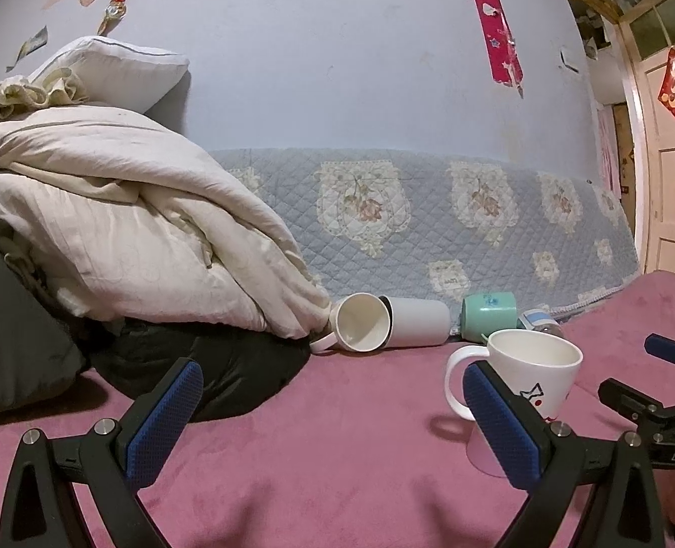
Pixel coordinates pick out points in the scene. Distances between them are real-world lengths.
direct distance the spot at pixel <423, 169>–the spot at pixel <286, 271>	41.8 centimeters
direct distance the spot at pixel <428, 183>–the spot at pixel <362, 276>	24.7 centimeters
direct distance the spot at pixel <308, 407>–the spot at pixel <438, 117>	72.6 centimeters
viewer distance to the spot at pixel <423, 169>	62.3 centimeters
